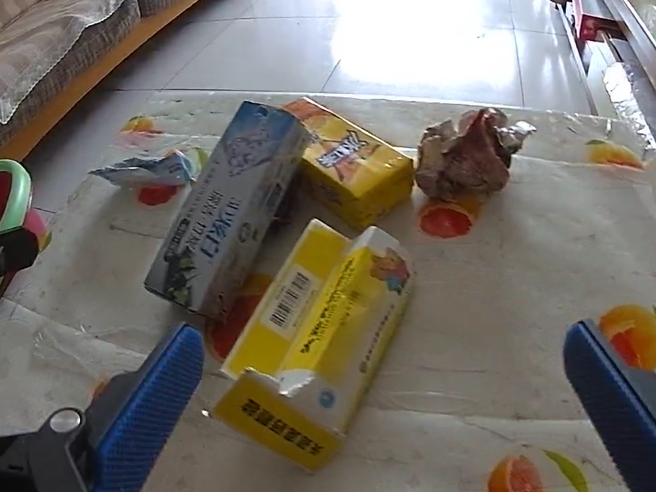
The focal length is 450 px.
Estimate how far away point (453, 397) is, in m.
0.225
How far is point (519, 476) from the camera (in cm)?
19.0
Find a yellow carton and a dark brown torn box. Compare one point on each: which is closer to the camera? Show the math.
Yellow carton: at (305, 357), depth: about 20.9 cm
Dark brown torn box: at (465, 159), depth: about 32.5 cm
Compare the depths: 20.9 < 32.5
Answer: yellow carton
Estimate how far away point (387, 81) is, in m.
1.306
